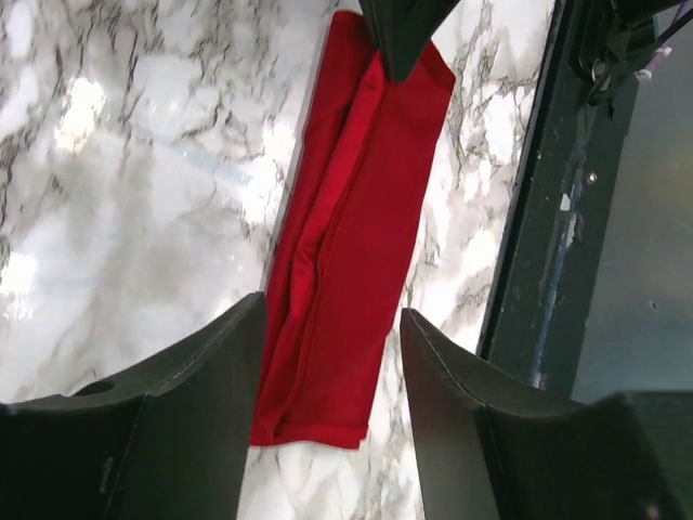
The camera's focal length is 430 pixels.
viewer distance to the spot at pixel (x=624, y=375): 453 millimeters
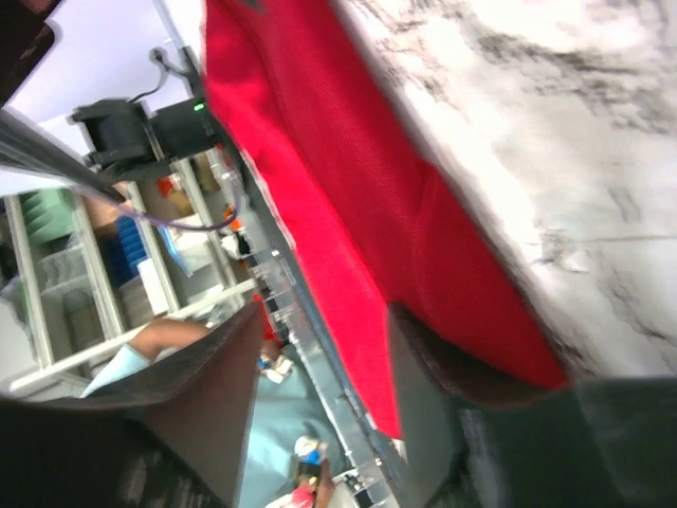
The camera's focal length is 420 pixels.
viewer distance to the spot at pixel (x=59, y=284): 2210 millimeters
